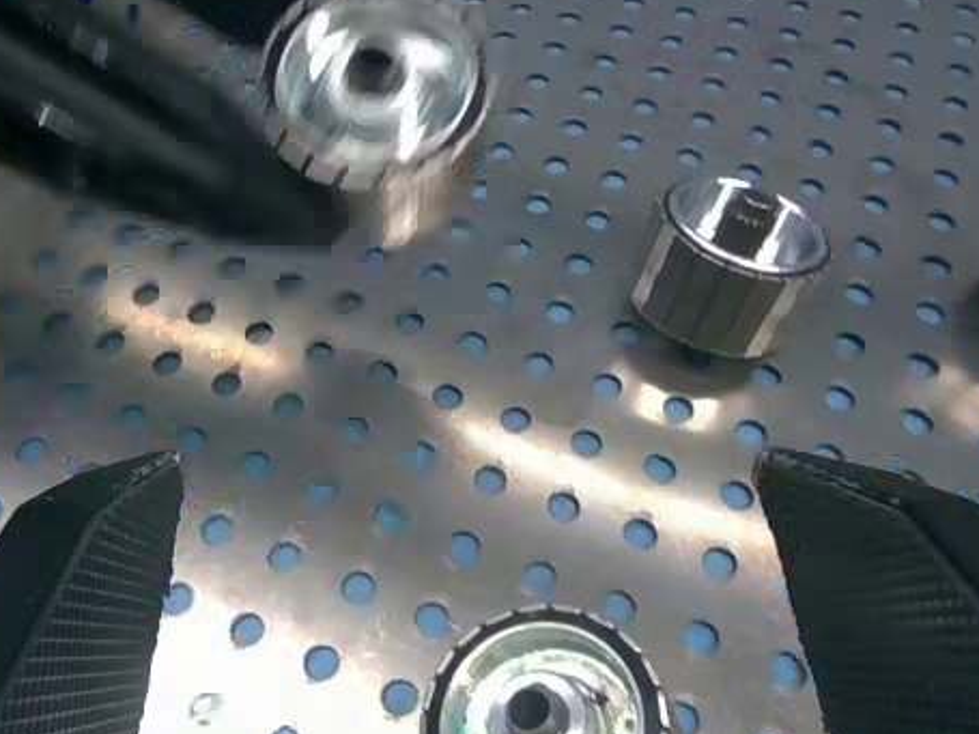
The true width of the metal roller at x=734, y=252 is 3 cm.
